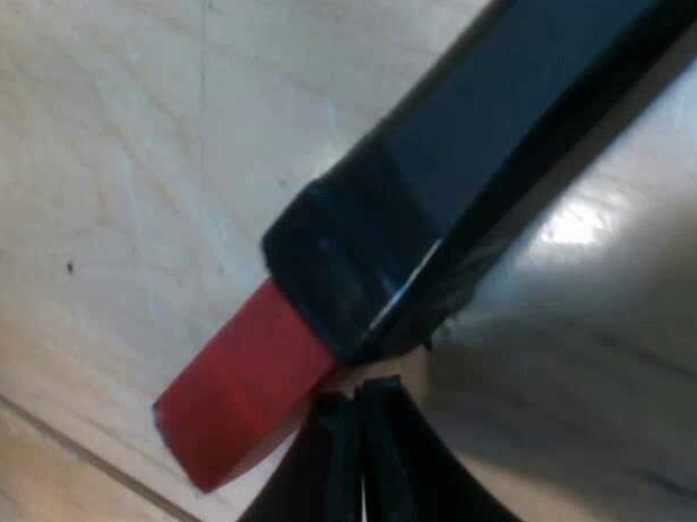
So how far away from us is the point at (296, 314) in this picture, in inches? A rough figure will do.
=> 4 in
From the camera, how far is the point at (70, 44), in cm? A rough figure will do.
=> 17 cm
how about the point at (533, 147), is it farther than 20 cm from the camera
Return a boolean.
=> false
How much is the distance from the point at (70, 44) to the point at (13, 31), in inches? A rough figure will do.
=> 1 in
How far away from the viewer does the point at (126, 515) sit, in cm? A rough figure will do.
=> 20 cm
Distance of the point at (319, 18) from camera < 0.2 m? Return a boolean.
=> true
